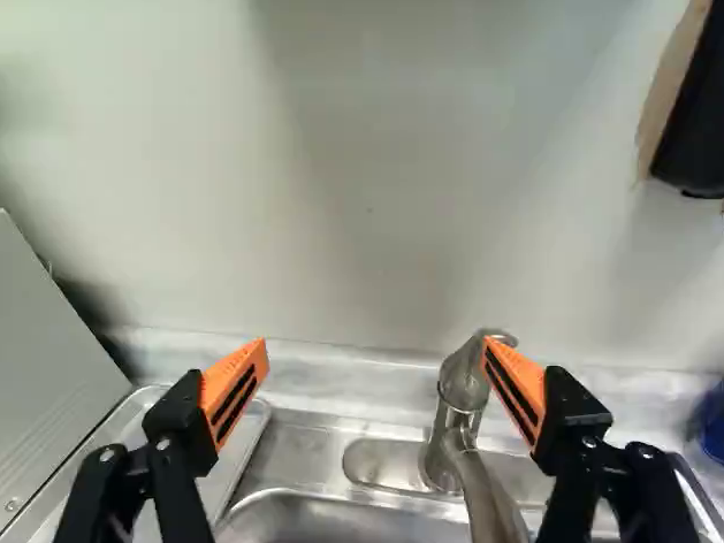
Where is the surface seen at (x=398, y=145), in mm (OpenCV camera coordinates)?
(34, -115, 254)

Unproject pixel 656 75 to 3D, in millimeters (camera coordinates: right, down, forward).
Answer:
(224, -150, 194)

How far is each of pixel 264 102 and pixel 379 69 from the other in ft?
0.351

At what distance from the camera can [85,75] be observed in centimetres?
26.8

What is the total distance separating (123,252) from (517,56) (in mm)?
492

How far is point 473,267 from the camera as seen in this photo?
0.304 meters

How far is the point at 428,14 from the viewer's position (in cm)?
20.4

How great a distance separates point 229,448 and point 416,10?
516mm

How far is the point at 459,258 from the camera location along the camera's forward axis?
0.986 feet

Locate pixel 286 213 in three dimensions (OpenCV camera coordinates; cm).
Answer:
(-8.3, -6.4, 30.9)

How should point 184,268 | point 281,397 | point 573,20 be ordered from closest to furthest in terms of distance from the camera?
point 573,20, point 184,268, point 281,397

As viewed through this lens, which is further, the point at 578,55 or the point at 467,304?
the point at 467,304

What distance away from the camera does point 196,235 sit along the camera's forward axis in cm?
34.4

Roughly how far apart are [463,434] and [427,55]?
32.6 cm

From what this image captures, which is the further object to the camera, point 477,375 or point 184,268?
point 184,268

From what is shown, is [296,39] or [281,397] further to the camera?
[281,397]

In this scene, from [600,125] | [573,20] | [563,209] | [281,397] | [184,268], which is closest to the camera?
[573,20]

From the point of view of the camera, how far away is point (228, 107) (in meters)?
0.263

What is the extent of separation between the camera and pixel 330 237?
1.032 ft

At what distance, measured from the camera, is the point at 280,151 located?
0.275 meters

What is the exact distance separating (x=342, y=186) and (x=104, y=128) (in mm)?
256

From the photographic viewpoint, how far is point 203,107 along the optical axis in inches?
10.49

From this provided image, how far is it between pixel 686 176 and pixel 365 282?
0.306 metres
